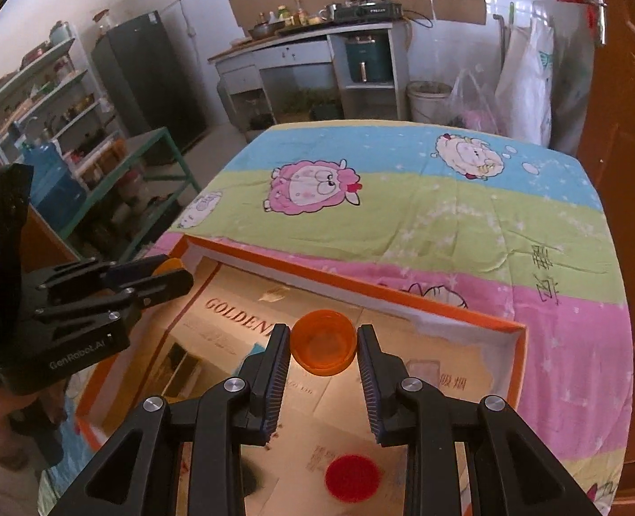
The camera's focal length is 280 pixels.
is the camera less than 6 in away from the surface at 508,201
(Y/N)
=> N.
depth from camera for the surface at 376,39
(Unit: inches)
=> About 43.0 in.
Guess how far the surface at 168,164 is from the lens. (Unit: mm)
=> About 2143 mm.
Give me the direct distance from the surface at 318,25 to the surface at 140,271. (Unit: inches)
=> About 59.9 in.
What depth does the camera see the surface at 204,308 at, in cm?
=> About 22.9 cm.
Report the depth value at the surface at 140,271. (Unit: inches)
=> About 6.9 in.
